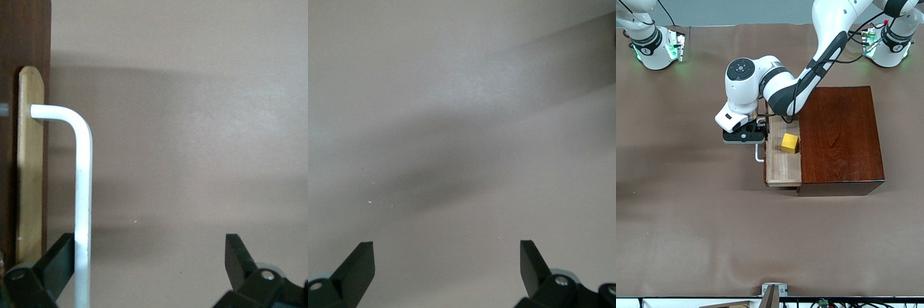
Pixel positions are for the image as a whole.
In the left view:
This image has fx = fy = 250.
The side-to-side move that centers the gripper on the white handle at pixel <82, 193> is 3.5 centimeters to the left.
In the camera picture, the vertical way to aim at the white handle at pixel <82, 193> is up.
